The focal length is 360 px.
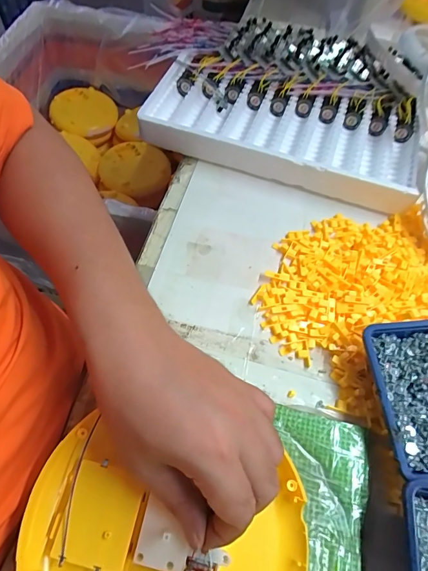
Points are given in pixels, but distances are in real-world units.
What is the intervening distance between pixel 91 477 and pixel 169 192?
1.027 ft

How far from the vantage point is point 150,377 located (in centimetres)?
20.5

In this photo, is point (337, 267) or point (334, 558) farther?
point (337, 267)

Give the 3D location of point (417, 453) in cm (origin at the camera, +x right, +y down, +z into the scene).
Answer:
(14.8, 12.3, 27.2)

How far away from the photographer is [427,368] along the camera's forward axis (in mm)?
309

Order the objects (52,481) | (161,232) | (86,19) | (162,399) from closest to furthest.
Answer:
(162,399) < (52,481) < (161,232) < (86,19)

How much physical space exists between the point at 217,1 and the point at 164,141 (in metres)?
0.702

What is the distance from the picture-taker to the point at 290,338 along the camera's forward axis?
34.7 cm

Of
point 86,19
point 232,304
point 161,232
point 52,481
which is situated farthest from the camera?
point 86,19

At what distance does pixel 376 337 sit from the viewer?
31.4 centimetres

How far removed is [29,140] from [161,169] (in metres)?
0.722

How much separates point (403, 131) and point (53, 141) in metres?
0.425

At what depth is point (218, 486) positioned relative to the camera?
0.190 meters

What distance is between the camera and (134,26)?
2.966 ft

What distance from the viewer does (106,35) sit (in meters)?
0.918

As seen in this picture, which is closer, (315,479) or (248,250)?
(315,479)

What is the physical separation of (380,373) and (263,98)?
15.07 inches

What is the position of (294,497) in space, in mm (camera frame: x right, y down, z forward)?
(55, 146, 253)

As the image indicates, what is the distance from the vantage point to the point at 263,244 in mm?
409

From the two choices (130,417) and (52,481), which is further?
(52,481)

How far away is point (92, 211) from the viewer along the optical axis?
28.4 cm

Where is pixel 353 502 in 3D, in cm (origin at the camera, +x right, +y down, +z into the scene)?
(10.3, 16.2, 27.5)

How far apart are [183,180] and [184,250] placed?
107 millimetres
